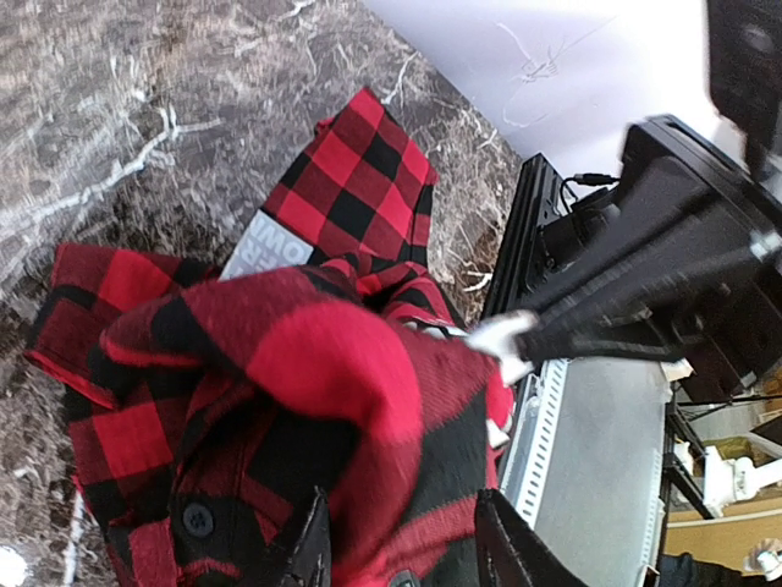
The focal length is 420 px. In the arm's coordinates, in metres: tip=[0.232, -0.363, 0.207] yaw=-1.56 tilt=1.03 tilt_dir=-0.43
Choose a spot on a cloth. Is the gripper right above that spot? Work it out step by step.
Cloth: at (218, 418)
Going straight down, the gripper lands at: (383, 513)
Gap right in the image ≈ -0.031 m
Gap up in the image ≈ 0.028 m
Image right, in the arm's axes = (cos(yaw), sin(yaw)) = (cos(-1.56), sin(-1.56)) = (0.011, -1.000)
Image up, in the arm's axes = (-sin(yaw), cos(yaw)) = (1.000, 0.011)
Move = gap right · image right + gap up · image up = -0.031 · (0.011, -1.000) + 0.028 · (1.000, 0.011) = (0.028, 0.031) m
Target = tip + move = (0.232, -0.363) + (0.028, 0.031) = (0.260, -0.332) m
Length of the move = √(0.028² + 0.031²) = 0.042 m
Lined up (within 0.02 m)? 0.042 ≥ 0.02, so no
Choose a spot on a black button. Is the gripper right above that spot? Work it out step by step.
Black button: at (197, 519)
Going straight down, the gripper lands at: (383, 513)
Gap right in the image ≈ -0.035 m
Gap up in the image ≈ -0.009 m
Image right, in the arm's axes = (cos(yaw), sin(yaw)) = (cos(-1.56), sin(-1.56)) = (0.011, -1.000)
Image up, in the arm's axes = (-sin(yaw), cos(yaw)) = (1.000, 0.011)
Move = gap right · image right + gap up · image up = -0.035 · (0.011, -1.000) + (-0.009) · (1.000, 0.011) = (-0.009, 0.035) m
Target = tip + move = (0.232, -0.363) + (-0.009, 0.035) = (0.223, -0.328) m
Length of the move = √((-0.009)² + 0.035²) = 0.036 m
Lined up (within 0.02 m)? 0.036 ≥ 0.02, so no
